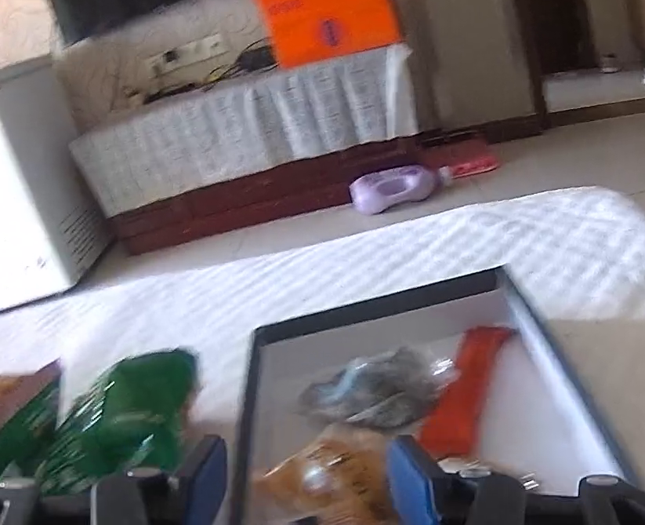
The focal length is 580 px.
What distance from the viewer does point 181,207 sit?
6.849ft

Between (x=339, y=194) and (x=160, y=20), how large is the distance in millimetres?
1039

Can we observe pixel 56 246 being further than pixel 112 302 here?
Yes

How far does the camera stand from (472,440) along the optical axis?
27.7 centimetres

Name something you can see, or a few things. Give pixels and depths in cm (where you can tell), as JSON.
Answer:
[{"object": "grey tray", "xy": [571, 364]}, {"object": "yellow pack", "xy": [329, 483], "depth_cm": 23.7}]

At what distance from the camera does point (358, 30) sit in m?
1.742

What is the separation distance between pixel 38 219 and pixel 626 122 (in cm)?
228.9

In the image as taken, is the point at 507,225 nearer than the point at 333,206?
Yes

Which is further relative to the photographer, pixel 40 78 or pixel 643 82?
pixel 643 82

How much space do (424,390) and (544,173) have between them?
5.602 feet

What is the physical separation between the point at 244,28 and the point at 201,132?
0.541m

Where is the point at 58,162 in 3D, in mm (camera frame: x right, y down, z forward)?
(-1002, -394, 2038)

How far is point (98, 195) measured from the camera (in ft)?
6.786

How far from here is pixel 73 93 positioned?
90.46 inches

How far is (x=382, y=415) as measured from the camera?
0.299 m

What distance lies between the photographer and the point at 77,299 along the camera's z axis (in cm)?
63.6

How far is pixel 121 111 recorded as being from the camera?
7.549 feet

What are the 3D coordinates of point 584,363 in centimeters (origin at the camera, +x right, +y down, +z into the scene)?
(15.5, 5.8, 31.6)
